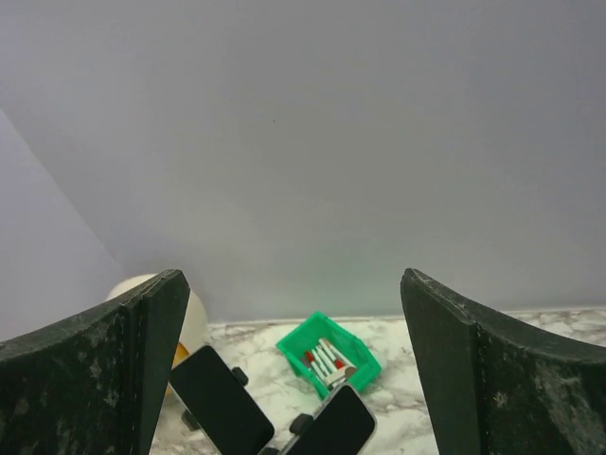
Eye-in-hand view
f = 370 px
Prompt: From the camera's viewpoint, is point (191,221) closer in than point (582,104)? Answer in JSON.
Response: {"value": false}

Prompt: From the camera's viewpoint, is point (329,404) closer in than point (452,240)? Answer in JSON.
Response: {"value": true}

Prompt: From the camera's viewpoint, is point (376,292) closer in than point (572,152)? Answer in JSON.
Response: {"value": false}

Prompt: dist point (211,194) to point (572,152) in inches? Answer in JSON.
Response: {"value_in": 25.5}

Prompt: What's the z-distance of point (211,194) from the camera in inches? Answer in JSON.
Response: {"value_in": 30.5}

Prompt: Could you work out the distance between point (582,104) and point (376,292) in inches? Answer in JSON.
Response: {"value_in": 19.7}

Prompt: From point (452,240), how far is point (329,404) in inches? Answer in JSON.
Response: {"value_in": 16.4}

